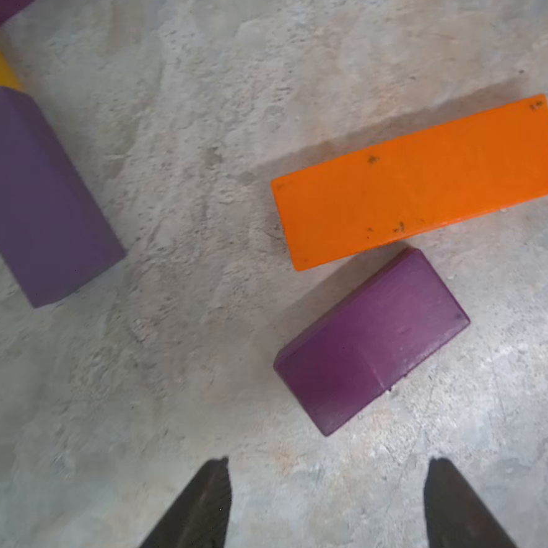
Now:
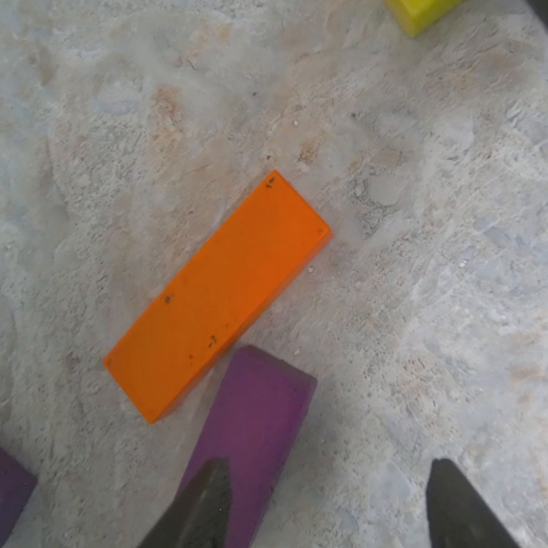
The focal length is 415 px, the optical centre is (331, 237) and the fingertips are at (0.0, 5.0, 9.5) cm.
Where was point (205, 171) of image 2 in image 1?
[449, 43]
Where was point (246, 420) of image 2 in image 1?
[395, 318]
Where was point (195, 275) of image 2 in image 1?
[411, 151]
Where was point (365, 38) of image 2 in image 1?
out of view
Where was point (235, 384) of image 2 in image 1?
[398, 281]
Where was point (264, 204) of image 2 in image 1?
[517, 124]
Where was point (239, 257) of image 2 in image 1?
[466, 160]
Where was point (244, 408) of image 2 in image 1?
[399, 307]
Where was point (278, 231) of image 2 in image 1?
[517, 160]
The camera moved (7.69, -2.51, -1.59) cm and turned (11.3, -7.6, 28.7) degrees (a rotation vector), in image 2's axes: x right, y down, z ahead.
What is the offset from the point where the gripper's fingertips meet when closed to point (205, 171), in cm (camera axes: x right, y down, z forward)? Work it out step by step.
In image 1: (449, 43)
Lens distortion: small
Corrected for the turn = (449, 43) rotated by (-11.3, 7.6, -28.7) degrees = (412, 85)
Disparity in x = 412 - 205 = 207 px
Pixels from centre = 412 - 331 = 81 px
Depth = (focal length × move right - pixels from centre × move ahead) / disparity = (415 × 7.69 - 81 × (-1.59)) / 207 = (3191.35 - (-128.79)) / 207 = 3320.14 / 207 = 16.0 cm
Right of the camera ≈ -4.8 cm
Down from the camera ≈ -2.4 cm
From the fingertips = (right, down, depth) - fingertips = (-4.8, -2.4, 16.0) - (0.0, 5.0, 9.5) = (-4.8, -7.4, 6.5) cm
Is that point where the fingertips would close? no
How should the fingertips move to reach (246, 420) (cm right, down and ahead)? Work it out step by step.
In image 1: (395, 318)
Lens distortion: small
Corrected for the turn = (395, 318) rotated by (-11.3, 7.6, -28.7) degrees = (511, 349)
Disparity in x = 511 - 246 = 265 px
Pixels from centre = 511 - 331 = 180 px
Depth = (focal length × move right - pixels from centre × move ahead) / disparity = (415 × 7.69 - 180 × (-1.59)) / 265 = (3191.35 - (-286.2)) / 265 = 3477.55 / 265 = 13.1 cm
Right of the camera ≈ -2.7 cm
Down from the camera ≈ 5.4 cm
From the fingertips = (right, down, depth) - fingertips = (-2.7, 5.4, 13.1) - (0.0, 5.0, 9.5) = (-2.7, 0.4, 3.6) cm
Is that point where the fingertips would close? no
